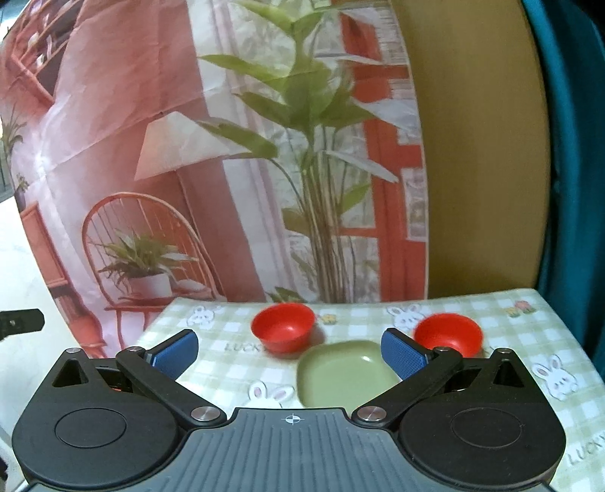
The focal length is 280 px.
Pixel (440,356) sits 8 cm from the camera.
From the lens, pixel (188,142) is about 52 cm away.
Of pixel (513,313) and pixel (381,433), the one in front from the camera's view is pixel (381,433).
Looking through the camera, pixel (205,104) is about 48 cm away.
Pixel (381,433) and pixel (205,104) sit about 58 cm from each other.
